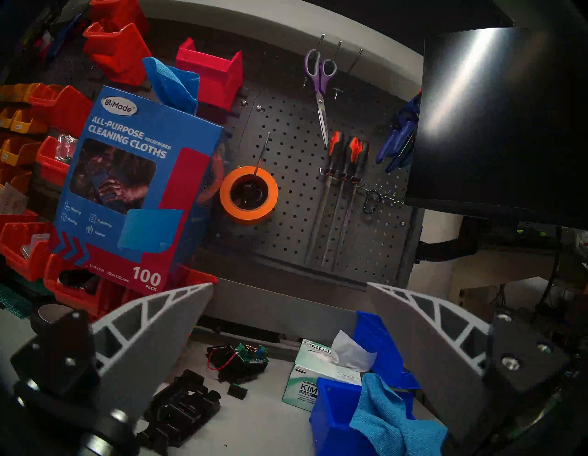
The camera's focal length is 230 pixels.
(1) Need to know how much deeper the point at (266, 95) is than the point at (115, 144).
Solution: 0.251 m
(2) Distance between the point at (250, 306) and the point at (325, 425) please
Solution: 0.259 m
(3) What's the straight distance from the point at (259, 131) over to the point at (115, 144)?
Solution: 0.310 m
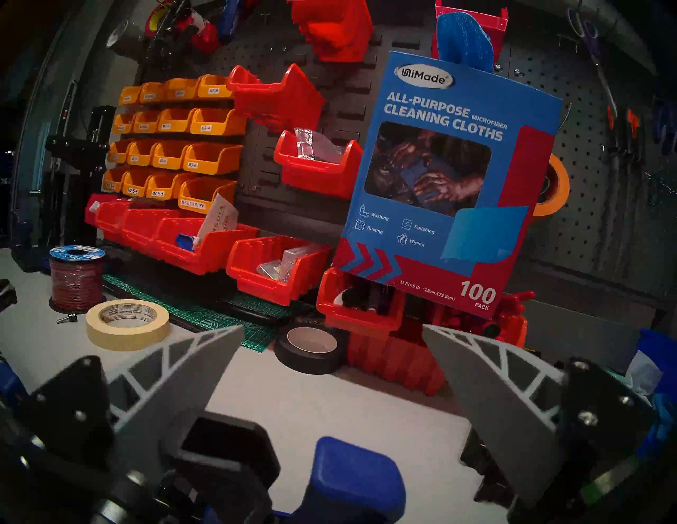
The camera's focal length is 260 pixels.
(4) Distance between the point at (124, 428) and the point at (185, 347) please
Solution: 0.034 m
(5) What's the straight distance from the point at (480, 448) over to the point at (428, 252)?
Solution: 0.219 m
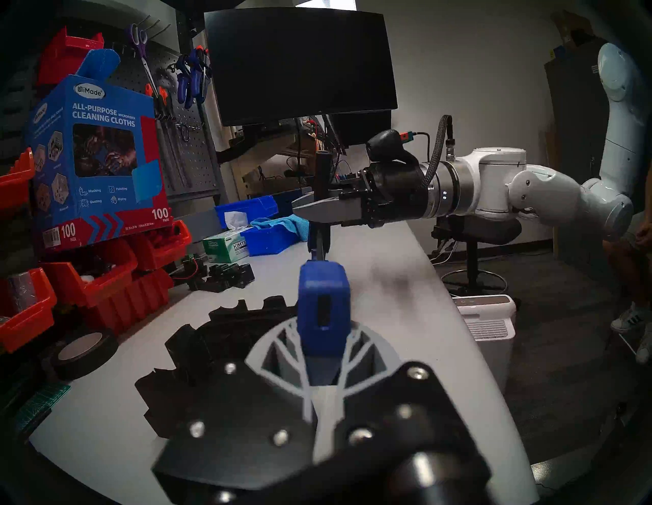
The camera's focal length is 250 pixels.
(6) Distance between the point at (473, 128) and the point at (557, 235) please
Solution: 1.324 m
(7) What's the straight distance from the point at (325, 87) over to the point at (545, 216)?
Solution: 0.714 m
